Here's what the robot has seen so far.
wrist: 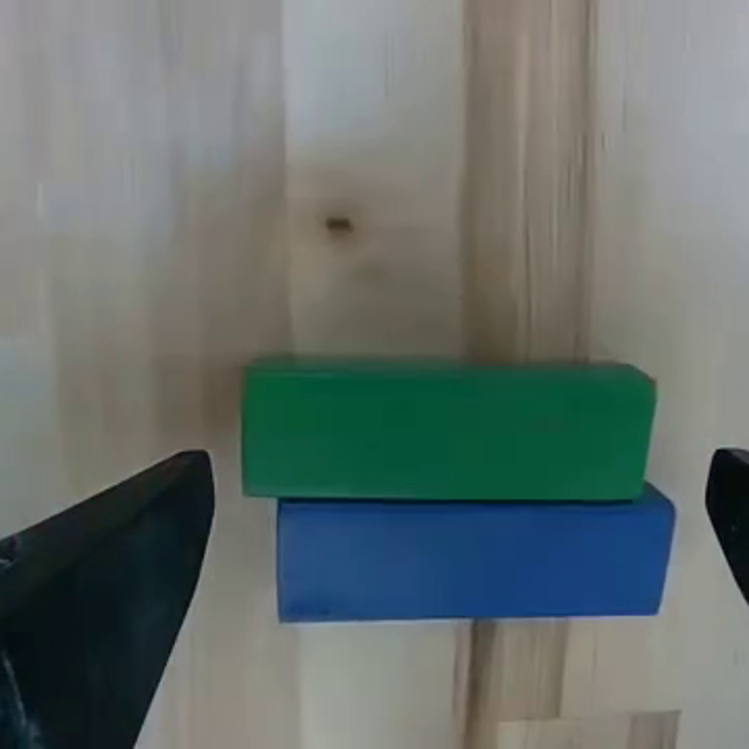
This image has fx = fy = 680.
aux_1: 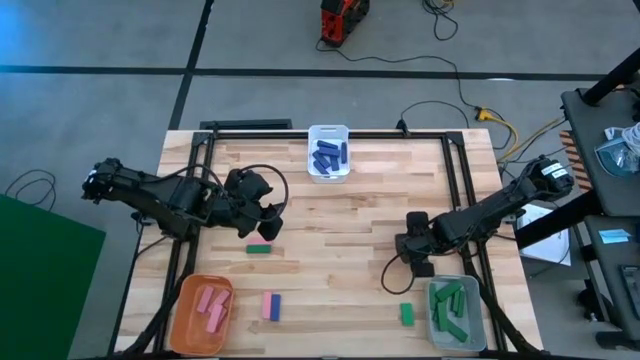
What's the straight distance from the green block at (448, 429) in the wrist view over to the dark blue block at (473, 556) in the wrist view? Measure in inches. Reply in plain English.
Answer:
Straight line: 1 inch.
